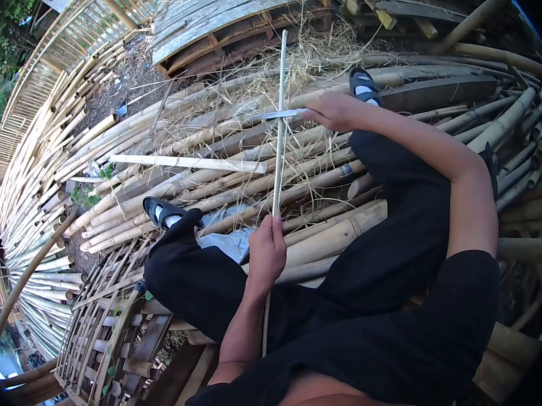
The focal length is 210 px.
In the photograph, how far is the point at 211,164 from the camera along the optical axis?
719mm

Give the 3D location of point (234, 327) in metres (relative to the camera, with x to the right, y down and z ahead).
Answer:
(-0.067, 0.238, 0.341)

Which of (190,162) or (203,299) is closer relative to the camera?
(203,299)

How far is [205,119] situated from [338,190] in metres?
0.640

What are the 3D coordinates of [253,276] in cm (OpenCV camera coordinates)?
(-2.9, 12.6, 34.1)

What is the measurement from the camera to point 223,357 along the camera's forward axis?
1.078 ft

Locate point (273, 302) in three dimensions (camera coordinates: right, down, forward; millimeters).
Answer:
(8, 247, 473)

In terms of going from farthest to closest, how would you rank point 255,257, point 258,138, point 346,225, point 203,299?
point 258,138
point 346,225
point 203,299
point 255,257

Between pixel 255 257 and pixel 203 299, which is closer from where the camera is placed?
pixel 255 257

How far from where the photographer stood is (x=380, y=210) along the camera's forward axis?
514 millimetres

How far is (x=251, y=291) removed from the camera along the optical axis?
334 millimetres

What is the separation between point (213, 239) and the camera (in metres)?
0.739

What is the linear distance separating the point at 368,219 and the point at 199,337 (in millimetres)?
690

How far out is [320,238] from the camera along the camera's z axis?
21.87 inches

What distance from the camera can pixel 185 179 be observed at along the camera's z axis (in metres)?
0.746

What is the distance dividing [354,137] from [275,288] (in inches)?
19.30

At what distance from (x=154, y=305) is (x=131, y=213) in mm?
531

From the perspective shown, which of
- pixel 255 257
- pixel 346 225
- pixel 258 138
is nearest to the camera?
pixel 255 257

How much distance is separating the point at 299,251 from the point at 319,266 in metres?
0.086

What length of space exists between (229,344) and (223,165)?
565mm

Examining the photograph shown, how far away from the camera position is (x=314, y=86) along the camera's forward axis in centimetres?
72.1

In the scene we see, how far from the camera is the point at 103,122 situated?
1115 millimetres
